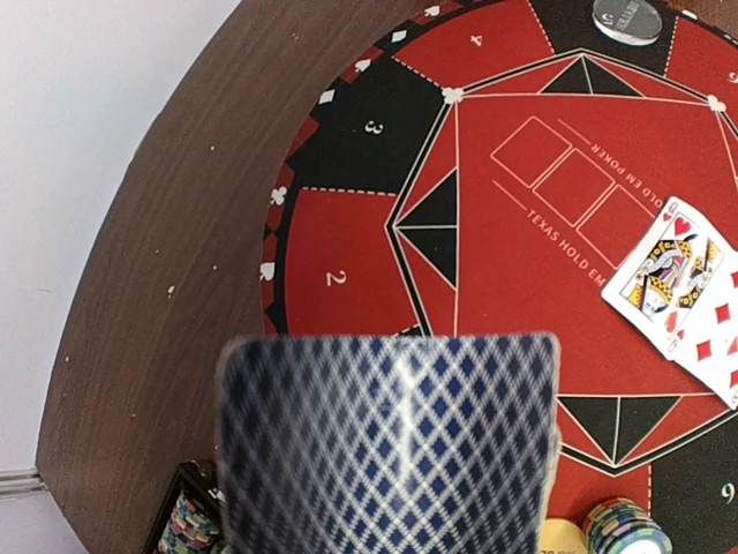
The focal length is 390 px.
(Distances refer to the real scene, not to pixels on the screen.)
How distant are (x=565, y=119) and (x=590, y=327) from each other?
0.141 meters

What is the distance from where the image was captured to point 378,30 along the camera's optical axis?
0.296 m

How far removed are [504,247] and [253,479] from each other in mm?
207

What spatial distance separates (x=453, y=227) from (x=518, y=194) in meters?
0.047

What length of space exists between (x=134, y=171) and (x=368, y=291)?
0.329 m

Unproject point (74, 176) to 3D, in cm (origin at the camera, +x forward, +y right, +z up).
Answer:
(32.9, -34.2, 12.5)

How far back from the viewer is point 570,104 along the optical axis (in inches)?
9.00

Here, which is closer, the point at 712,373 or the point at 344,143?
the point at 712,373

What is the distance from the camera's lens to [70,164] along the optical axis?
1.050ft

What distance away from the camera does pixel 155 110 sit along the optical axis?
37.6 cm

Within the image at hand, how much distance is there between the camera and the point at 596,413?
0.626ft

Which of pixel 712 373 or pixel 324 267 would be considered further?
pixel 324 267

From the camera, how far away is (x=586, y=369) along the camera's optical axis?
0.198 m

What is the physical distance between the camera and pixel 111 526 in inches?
11.50

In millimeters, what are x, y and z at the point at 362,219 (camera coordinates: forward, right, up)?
(260, -12, 46)

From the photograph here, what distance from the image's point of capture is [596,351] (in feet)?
0.650

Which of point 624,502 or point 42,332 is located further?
point 42,332
